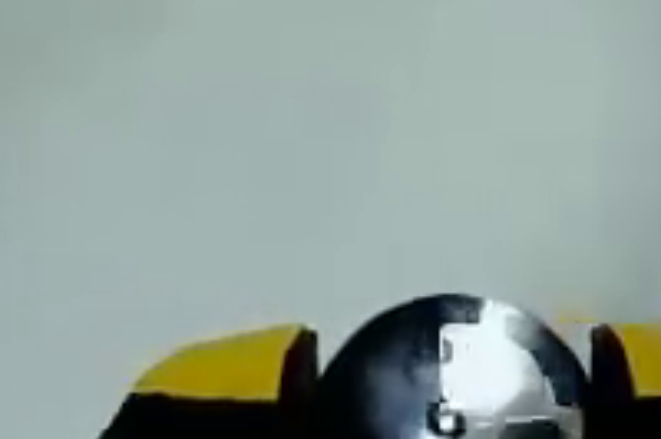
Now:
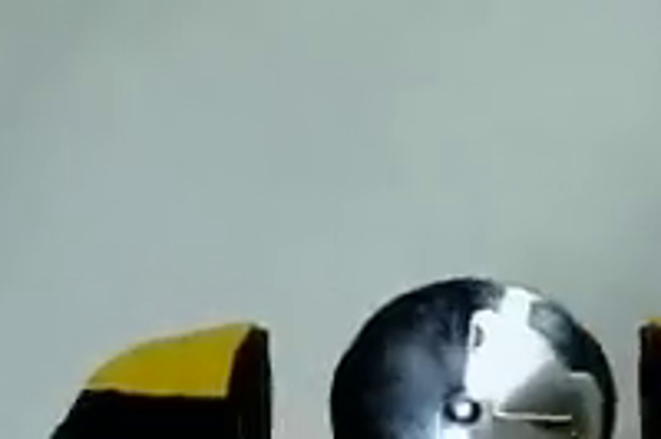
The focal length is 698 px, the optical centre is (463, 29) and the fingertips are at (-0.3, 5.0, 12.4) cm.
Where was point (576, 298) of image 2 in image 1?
[551, 311]
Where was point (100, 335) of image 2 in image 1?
[87, 364]
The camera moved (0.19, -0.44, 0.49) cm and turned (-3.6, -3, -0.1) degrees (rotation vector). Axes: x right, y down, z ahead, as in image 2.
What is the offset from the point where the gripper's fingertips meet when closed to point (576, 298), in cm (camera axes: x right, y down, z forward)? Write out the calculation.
In image 1: (551, 311)
Lens distortion: too large to triangulate
Depth ≈ 18.4 cm
Right of the camera ≈ 3.2 cm
Down from the camera ≈ 7.6 cm
From the fingertips = (right, down, depth) - fingertips = (3.2, 7.6, 18.4) - (-0.3, 5.0, 12.4) = (3.5, 2.6, 6.0) cm
If I closed now, would that point be between the fingertips? no
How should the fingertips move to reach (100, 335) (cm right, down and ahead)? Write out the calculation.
In image 1: (87, 364)
Lens distortion: too large to triangulate
Depth ≈ 19.3 cm
Right of the camera ≈ -12.0 cm
Down from the camera ≈ 10.2 cm
From the fingertips = (right, down, depth) - fingertips = (-12.0, 10.2, 19.3) - (-0.3, 5.0, 12.4) = (-11.7, 5.2, 6.9) cm
If I closed now, would that point be between the fingertips? no
